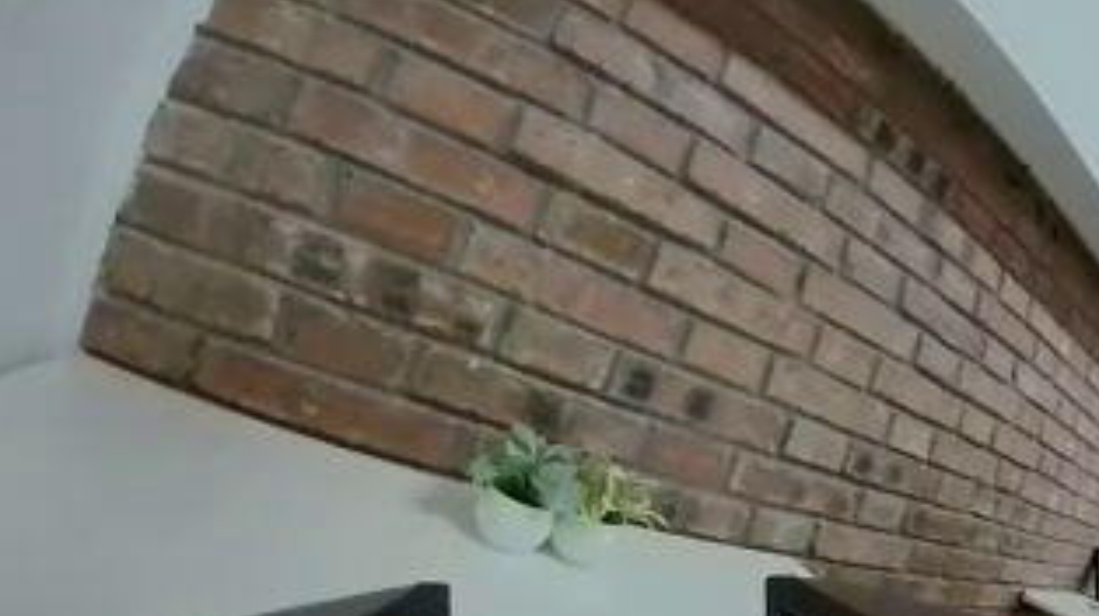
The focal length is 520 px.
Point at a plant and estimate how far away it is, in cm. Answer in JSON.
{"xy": [523, 467], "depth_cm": 37.7}
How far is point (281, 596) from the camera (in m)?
0.227
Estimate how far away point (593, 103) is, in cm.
48.6
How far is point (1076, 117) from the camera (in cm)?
56.6
